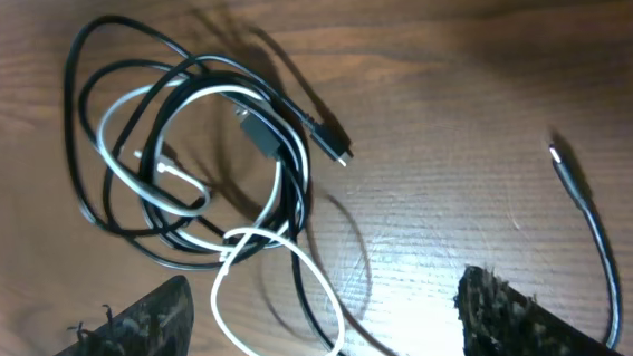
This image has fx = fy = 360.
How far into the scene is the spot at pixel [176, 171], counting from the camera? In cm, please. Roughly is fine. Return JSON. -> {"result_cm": 26}
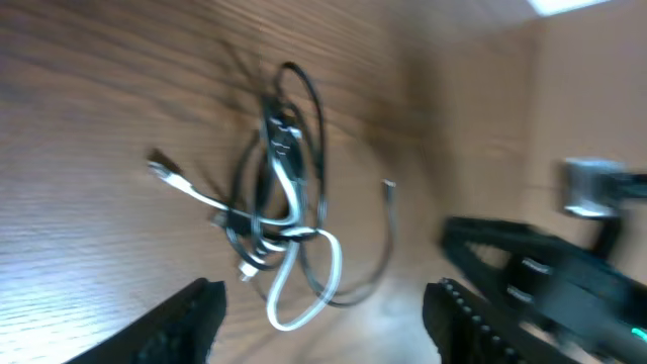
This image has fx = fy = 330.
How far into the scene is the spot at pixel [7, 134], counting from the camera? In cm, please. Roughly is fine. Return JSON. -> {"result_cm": 17}
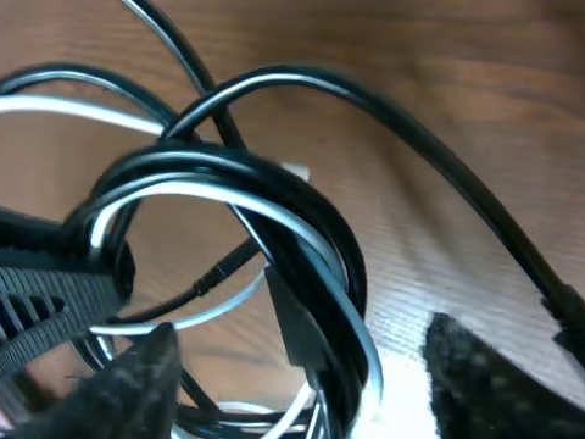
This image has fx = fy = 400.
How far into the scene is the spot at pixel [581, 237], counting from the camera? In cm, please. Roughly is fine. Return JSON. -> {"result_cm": 18}
